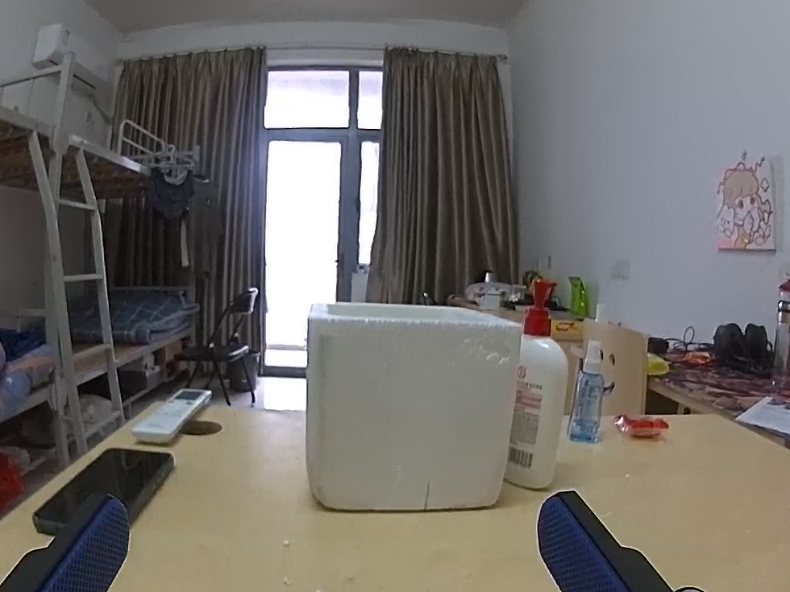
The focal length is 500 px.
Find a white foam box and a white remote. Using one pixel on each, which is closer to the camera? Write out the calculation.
White foam box: pixel (410, 392), depth ≈ 38.4 cm
White remote: pixel (160, 428), depth ≈ 53.3 cm
Comparison: 38.4 < 53.3
Answer: white foam box
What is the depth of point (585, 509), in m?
0.096
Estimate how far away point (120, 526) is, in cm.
10.3
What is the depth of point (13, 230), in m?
2.687
